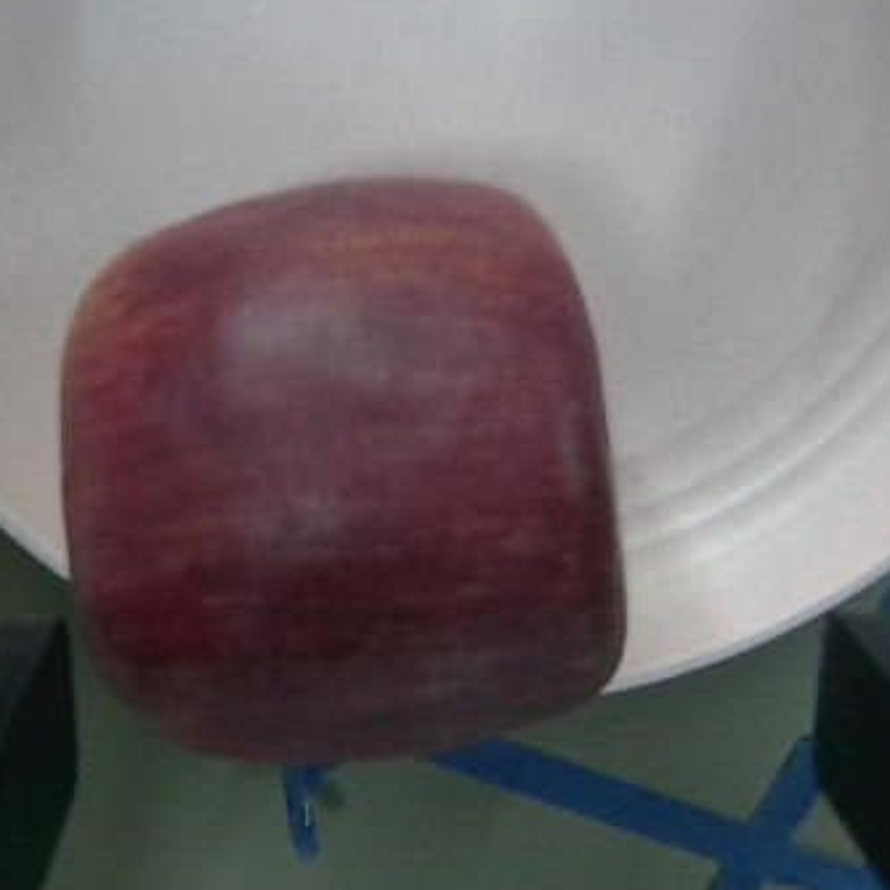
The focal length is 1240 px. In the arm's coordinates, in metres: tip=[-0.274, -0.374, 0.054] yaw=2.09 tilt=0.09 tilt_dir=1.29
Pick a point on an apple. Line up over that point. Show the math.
Apple: pixel (338, 476)
Where the gripper would land: (440, 655)
Offset right in the picture ≈ -0.014 m
Offset up in the picture ≈ 0.031 m
Picture right, in the arm's axes = (cos(yaw), sin(yaw)) = (cos(2.09), sin(2.09)) = (-0.496, 0.868)
Picture up, in the arm's axes = (-sin(yaw), cos(yaw)) = (-0.868, -0.496)
Move = offset right × picture right + offset up × picture up = -0.014 × (-0.496, 0.868) + 0.031 × (-0.868, -0.496) = (-0.020, -0.028) m
New position = tip + move = (-0.274, -0.374) + (-0.020, -0.028) = (-0.294, -0.402) m
Distance to move = √((-0.020)² + (-0.028)²) = 0.034 m
Already lined up (within 0.02 m)? 0.034 ≥ 0.02, so no
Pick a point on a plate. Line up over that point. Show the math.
Plate: pixel (793, 6)
Where the gripper would land: (440, 655)
Offset right in the picture ≈ 0.059 m
Offset up in the picture ≈ 0.079 m
Picture right, in the arm's axes = (cos(yaw), sin(yaw)) = (cos(2.09), sin(2.09)) = (-0.496, 0.868)
Picture up, in the arm's axes = (-sin(yaw), cos(yaw)) = (-0.868, -0.496)
Move = offset right × picture right + offset up × picture up = 0.059 × (-0.496, 0.868) + 0.079 × (-0.868, -0.496) = (-0.098, 0.012) m
New position = tip + move = (-0.274, -0.374) + (-0.098, 0.012) = (-0.372, -0.362) m
Distance to move = √((-0.098)² + 0.012²) = 0.099 m
Already lined up (within 0.02 m)? 0.099 ≥ 0.02, so no
